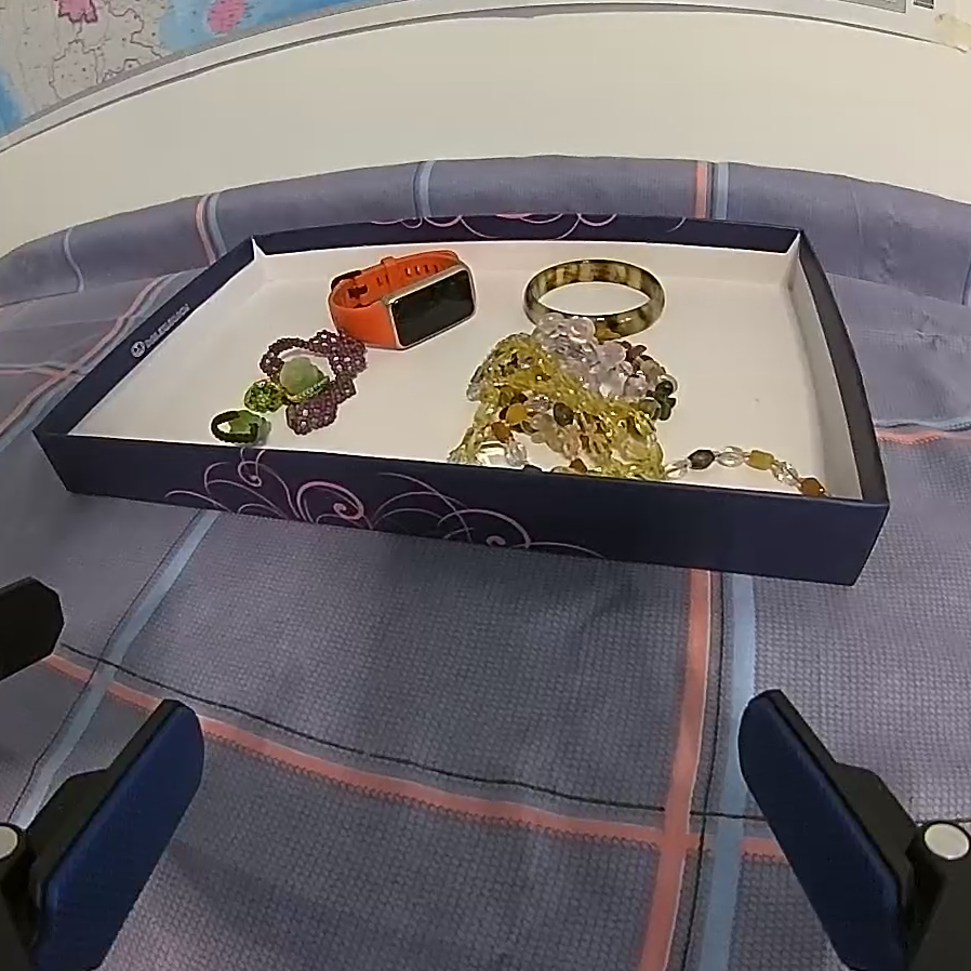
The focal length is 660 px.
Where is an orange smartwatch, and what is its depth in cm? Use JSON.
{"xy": [400, 301], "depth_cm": 26.0}
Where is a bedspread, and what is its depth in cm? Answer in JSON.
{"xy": [473, 901], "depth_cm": 12.1}
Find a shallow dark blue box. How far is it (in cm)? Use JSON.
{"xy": [628, 520], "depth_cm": 16.8}
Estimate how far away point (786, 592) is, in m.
0.164
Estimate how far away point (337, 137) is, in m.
0.374
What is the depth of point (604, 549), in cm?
17.8
